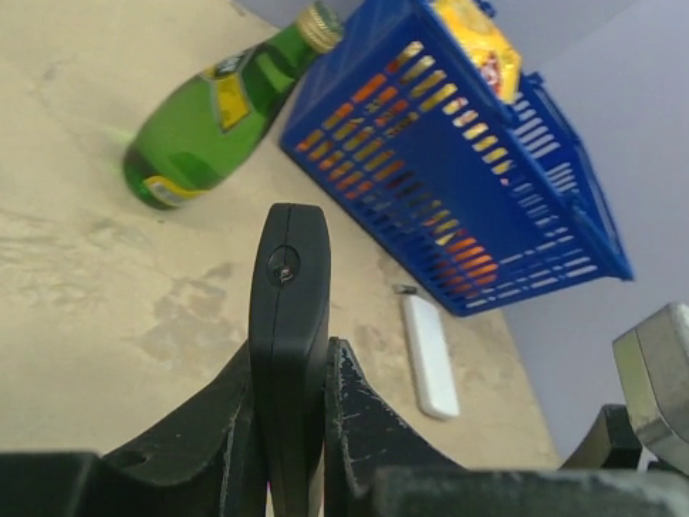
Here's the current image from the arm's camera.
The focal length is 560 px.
For this image, is the spot at pixel [155, 4] less than 80 centimetres away from the camera? Return a boolean.

True

Does the spot at pixel [681, 139] or the spot at pixel [354, 20] sit farther from the camera?

Between the spot at pixel [681, 139] and the spot at pixel [354, 20], the one lying at greater depth is the spot at pixel [681, 139].

What's the camera's distance to the spot at pixel [398, 297]?

The estimated depth of the spot at pixel [398, 297] from the camera is 62 centimetres.

Say the depth of the spot at pixel [394, 29].

By my estimate, the spot at pixel [394, 29] is 47 centimetres from the camera.

Which is nearer to the camera, would you say: the spot at pixel [208, 274] or the spot at pixel [3, 405]?

Of the spot at pixel [208, 274] and the spot at pixel [3, 405], the lower depth value goes to the spot at pixel [3, 405].

